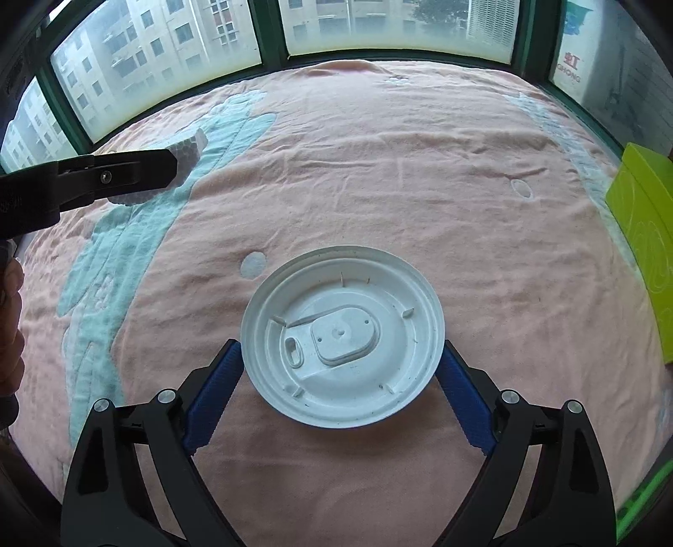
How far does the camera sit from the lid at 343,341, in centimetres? 11.7 centimetres.
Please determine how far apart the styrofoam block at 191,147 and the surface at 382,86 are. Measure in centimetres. 32.4 centimetres.
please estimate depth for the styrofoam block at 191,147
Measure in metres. 0.103 metres.
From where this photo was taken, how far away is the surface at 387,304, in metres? 0.125 metres.
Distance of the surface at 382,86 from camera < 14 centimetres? No.
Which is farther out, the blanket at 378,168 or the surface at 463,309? The blanket at 378,168.
